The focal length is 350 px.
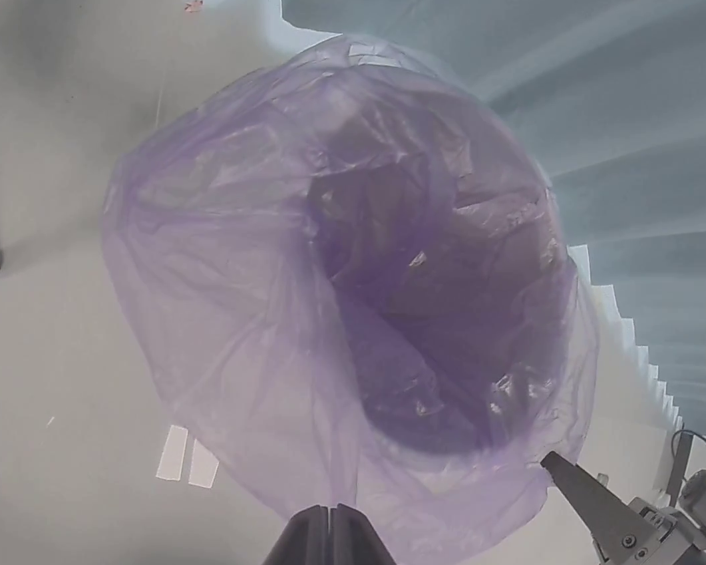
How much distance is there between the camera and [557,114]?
0.404 m

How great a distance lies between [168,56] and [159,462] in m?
0.457

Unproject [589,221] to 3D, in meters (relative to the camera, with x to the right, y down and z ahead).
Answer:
(0.407, -0.114, 0.536)

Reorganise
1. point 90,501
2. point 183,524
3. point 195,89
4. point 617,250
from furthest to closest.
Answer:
point 617,250, point 195,89, point 183,524, point 90,501

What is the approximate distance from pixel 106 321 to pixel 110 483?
0.543ft

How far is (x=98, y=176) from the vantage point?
0.293 meters

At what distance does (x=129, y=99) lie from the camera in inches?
12.39

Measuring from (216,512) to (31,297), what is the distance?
0.971ft

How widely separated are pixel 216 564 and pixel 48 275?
0.364 m

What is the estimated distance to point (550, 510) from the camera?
2.086 feet

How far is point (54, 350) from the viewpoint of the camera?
24.9cm

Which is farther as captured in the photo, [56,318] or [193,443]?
[193,443]

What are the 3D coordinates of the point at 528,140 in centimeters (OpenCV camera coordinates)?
(24.5, -20.2, 44.8)

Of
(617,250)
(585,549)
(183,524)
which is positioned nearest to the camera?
(183,524)

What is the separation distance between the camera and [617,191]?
19.15 inches

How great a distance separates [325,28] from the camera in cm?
42.1

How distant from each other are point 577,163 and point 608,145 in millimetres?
59

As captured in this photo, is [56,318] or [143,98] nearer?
[56,318]

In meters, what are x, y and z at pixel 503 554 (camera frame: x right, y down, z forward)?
(0.325, 0.540, 0.543)

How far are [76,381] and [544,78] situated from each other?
64.7 centimetres

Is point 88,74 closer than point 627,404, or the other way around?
point 88,74

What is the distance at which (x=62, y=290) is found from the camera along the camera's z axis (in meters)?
0.261

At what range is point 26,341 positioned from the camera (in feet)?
0.772
